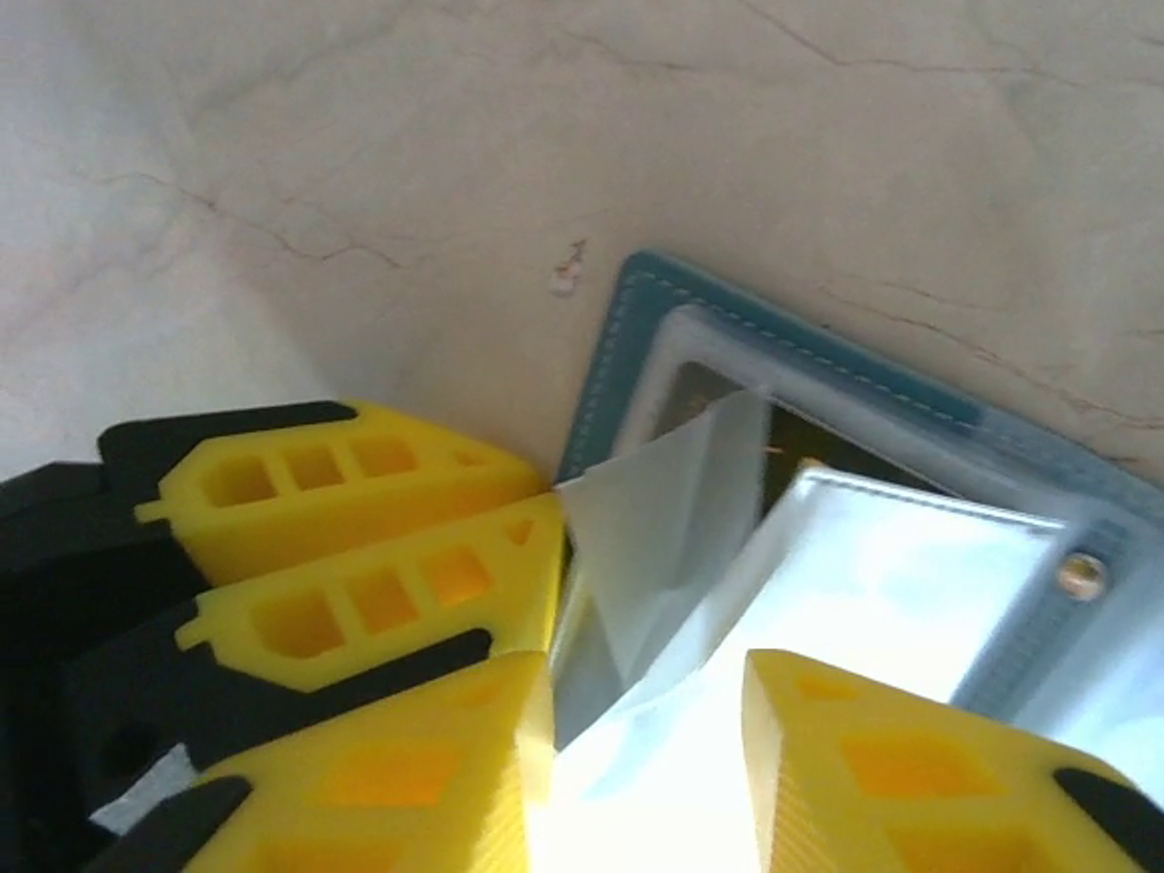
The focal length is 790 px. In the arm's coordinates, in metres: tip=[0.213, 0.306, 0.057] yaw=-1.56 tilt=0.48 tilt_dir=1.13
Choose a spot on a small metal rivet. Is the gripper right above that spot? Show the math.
Small metal rivet: pixel (1082, 569)
Where the gripper would land: (709, 604)
Offset right in the picture: about 0.047 m
Offset up in the picture: about 0.008 m
Picture right, in the arm's axes = (cos(yaw), sin(yaw)) = (cos(-1.56), sin(-1.56)) = (0.011, -1.000)
Picture up, in the arm's axes = (-sin(yaw), cos(yaw)) = (1.000, 0.011)
Move = offset right * picture right + offset up * picture up = 0.047 * (0.011, -1.000) + 0.008 * (1.000, 0.011) = (0.009, -0.047) m
Goal = tip + move = (0.213, 0.306) + (0.009, -0.047) = (0.222, 0.259) m
Distance to move = sqrt(0.009^2 + (-0.047)^2) = 0.048 m
Lined up (within 0.02 m)? 0.048 >= 0.02, so no
